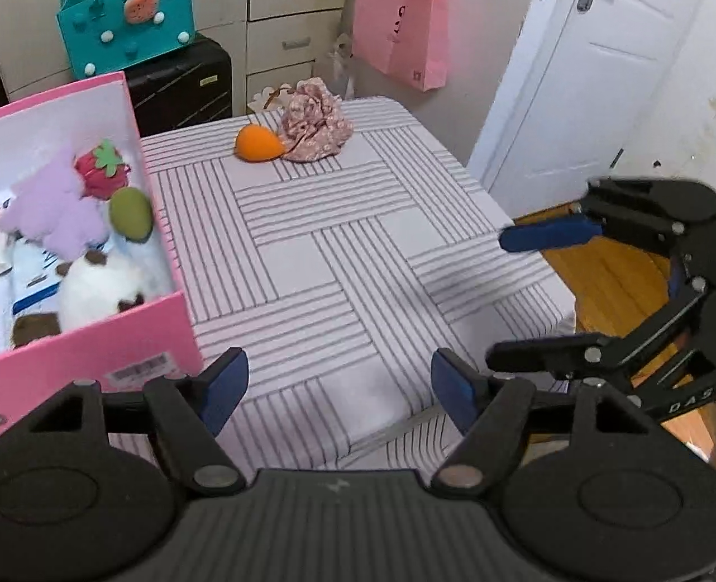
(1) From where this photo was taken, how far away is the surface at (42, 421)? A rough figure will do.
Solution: Looks like 7 cm.
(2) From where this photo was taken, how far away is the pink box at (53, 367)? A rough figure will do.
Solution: Looks like 19 cm.
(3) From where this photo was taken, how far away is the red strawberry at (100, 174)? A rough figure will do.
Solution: Looks like 34 cm.
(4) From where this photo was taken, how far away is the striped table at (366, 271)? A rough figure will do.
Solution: Looks like 38 cm.
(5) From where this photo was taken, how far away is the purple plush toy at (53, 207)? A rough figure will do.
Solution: Looks like 28 cm.
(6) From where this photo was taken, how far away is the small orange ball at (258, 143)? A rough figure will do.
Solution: Looks like 41 cm.
